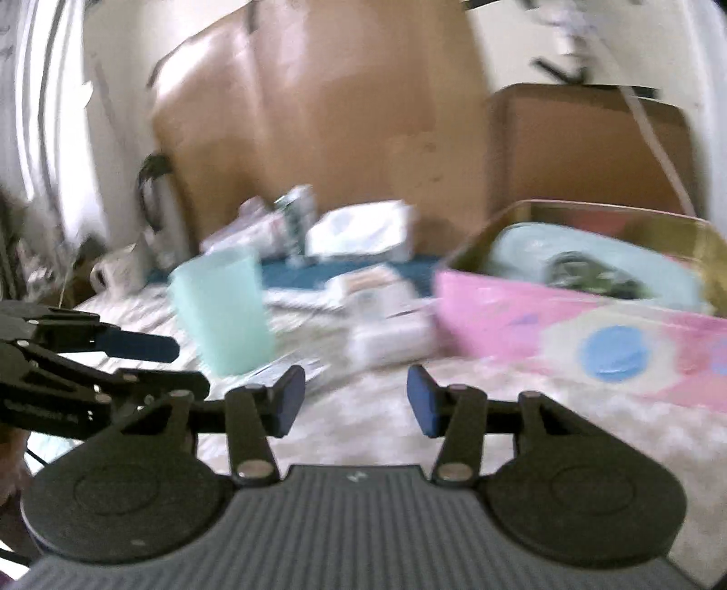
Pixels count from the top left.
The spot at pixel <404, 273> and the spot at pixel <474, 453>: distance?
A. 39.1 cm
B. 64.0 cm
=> A
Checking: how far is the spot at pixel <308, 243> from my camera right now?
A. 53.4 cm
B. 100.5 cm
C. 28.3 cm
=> A
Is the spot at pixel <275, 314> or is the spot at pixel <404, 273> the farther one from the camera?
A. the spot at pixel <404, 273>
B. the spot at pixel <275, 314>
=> A
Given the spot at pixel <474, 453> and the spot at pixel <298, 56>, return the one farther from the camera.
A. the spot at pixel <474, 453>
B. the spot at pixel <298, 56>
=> B
